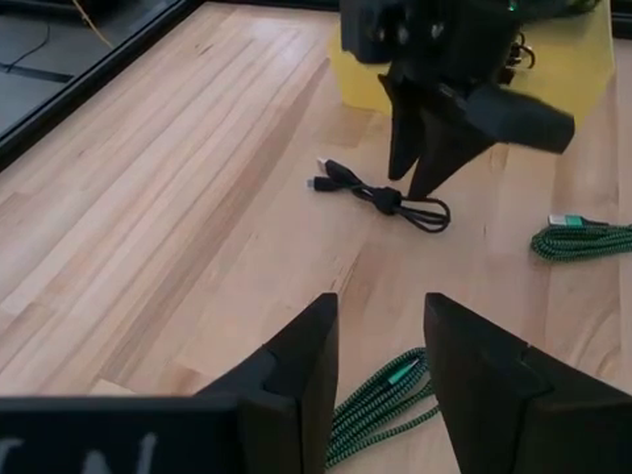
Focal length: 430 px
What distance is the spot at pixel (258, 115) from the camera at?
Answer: Around 18.5 inches.
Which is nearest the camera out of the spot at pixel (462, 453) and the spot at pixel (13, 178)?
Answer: The spot at pixel (462, 453).
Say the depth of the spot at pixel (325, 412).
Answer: Around 3.2 inches.
